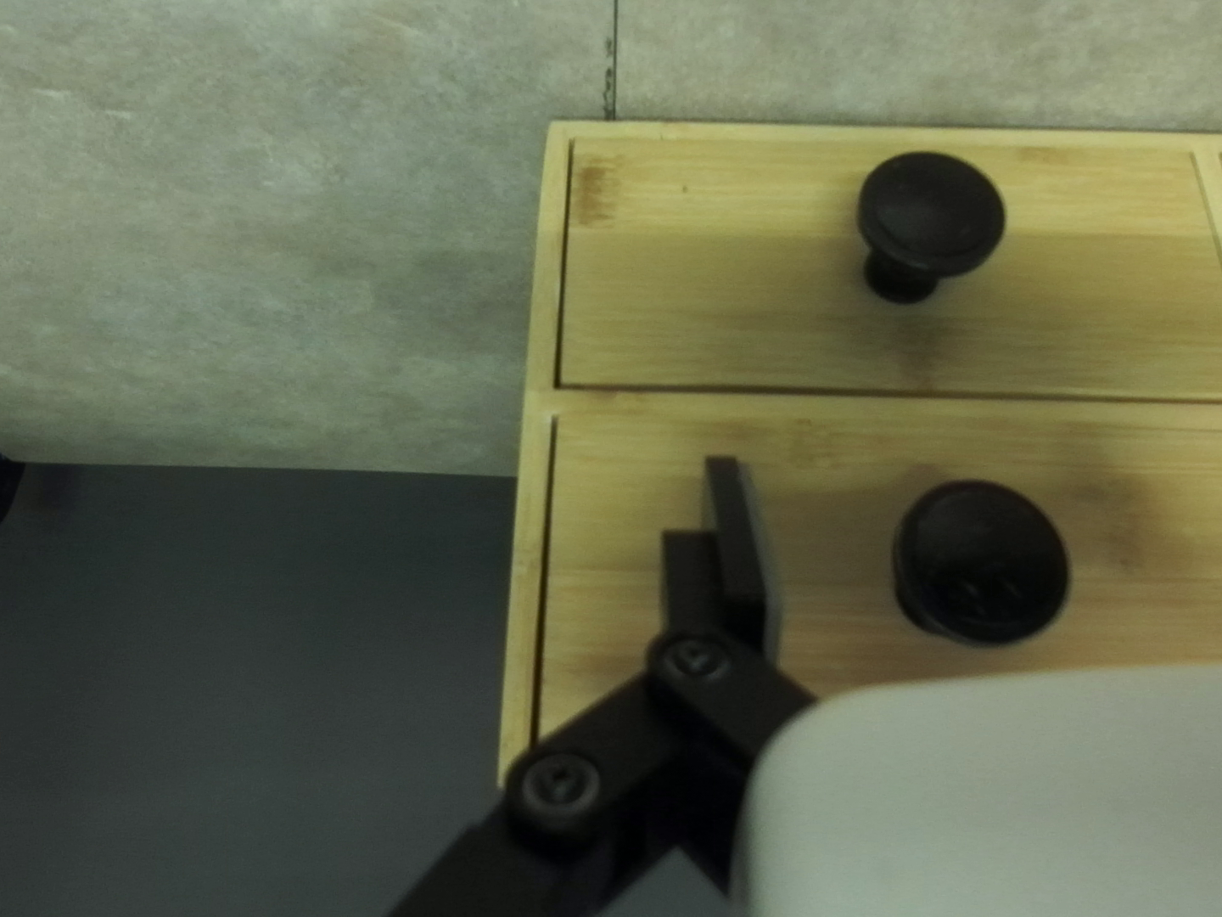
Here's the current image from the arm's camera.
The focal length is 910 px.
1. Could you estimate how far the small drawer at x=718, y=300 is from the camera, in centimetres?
20.7 centimetres or so.
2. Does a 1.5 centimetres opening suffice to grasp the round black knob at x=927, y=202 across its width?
No.
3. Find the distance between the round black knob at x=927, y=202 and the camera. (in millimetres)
It's roughly 190 millimetres from the lens.
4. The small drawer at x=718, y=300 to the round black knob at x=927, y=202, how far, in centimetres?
Just about 4.9 centimetres.
